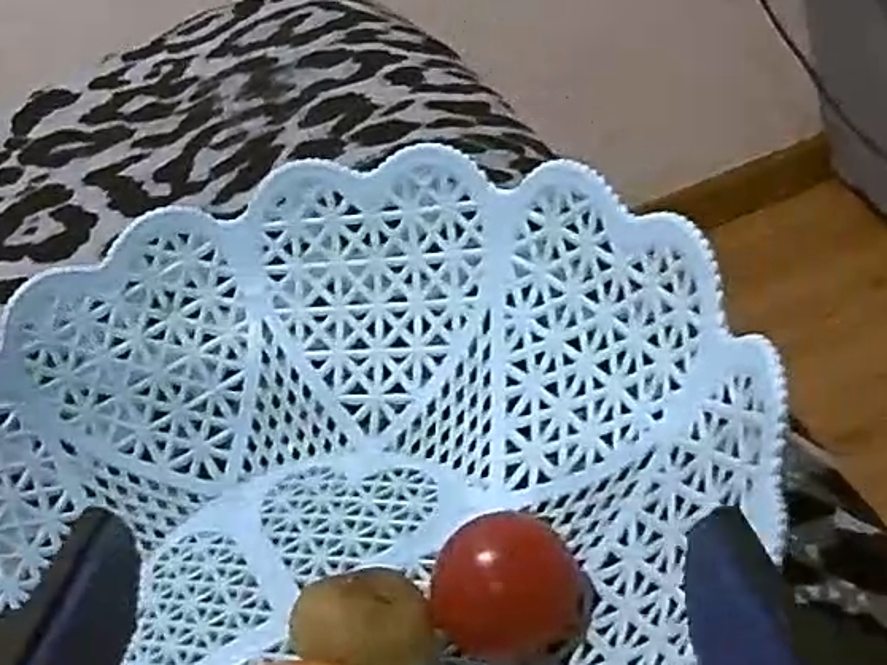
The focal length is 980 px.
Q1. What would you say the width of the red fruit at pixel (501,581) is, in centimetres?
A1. 2.9 centimetres

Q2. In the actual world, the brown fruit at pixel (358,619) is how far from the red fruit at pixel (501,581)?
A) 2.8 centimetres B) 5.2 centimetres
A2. A

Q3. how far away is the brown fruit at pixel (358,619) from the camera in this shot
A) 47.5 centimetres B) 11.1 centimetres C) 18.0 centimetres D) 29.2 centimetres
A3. C

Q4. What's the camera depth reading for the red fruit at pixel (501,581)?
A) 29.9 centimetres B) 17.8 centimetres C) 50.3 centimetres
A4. B

